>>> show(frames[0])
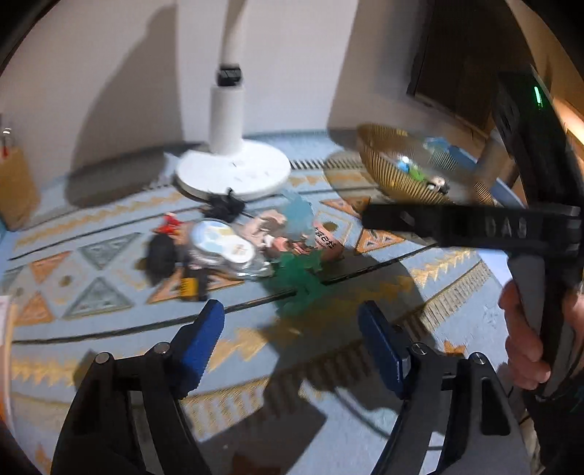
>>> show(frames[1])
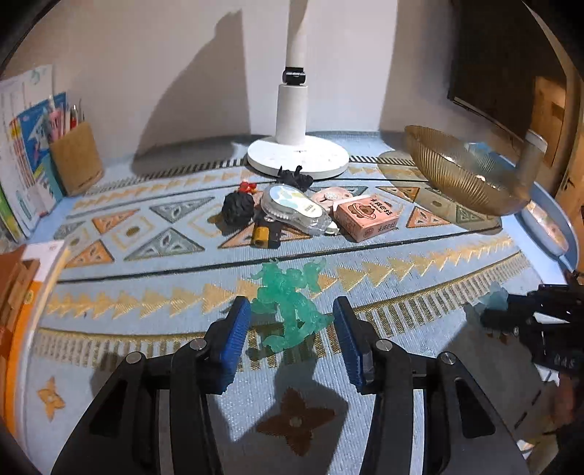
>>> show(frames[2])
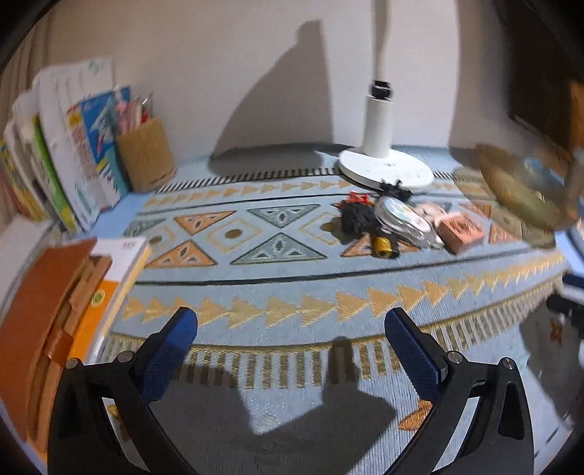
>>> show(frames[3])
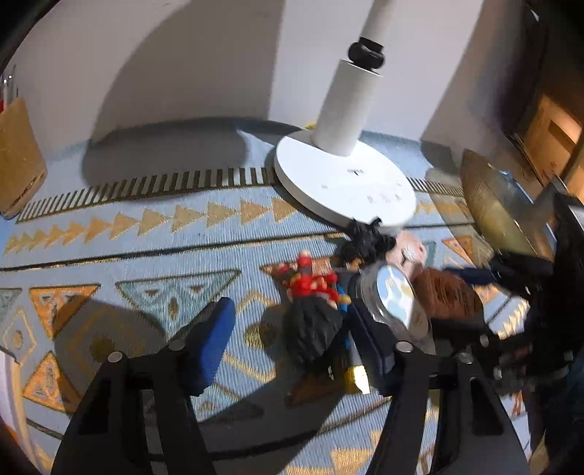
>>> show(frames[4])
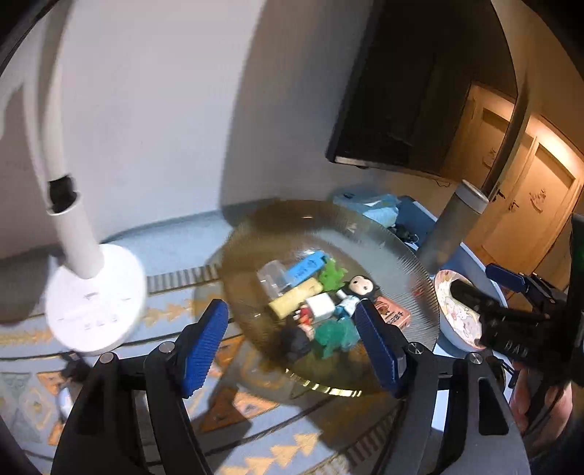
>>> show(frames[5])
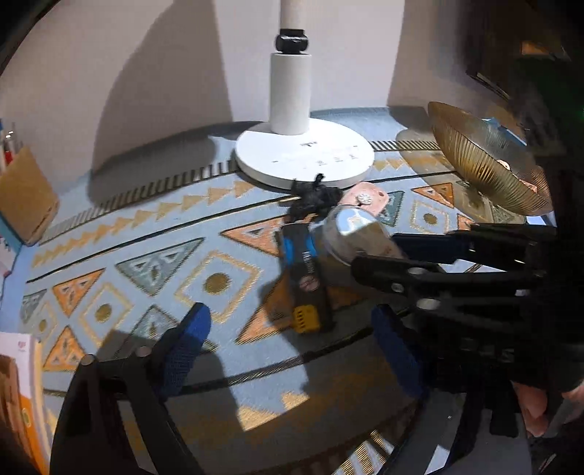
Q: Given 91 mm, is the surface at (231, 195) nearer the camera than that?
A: No.
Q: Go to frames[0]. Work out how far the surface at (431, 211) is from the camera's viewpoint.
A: 99 mm.
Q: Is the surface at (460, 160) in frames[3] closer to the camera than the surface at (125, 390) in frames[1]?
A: No.
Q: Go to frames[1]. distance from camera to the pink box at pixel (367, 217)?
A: 203 mm.
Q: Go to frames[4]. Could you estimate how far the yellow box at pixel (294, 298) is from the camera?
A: 263 mm.
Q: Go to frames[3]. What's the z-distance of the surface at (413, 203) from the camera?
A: 205 mm.
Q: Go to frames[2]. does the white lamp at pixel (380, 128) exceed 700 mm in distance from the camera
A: No.
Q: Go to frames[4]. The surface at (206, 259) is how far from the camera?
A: 294 mm.
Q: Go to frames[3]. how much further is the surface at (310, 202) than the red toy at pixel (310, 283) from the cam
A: 52 mm.
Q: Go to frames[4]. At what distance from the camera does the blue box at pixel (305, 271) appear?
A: 302 mm.
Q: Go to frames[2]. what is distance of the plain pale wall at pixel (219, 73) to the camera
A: 296 mm.
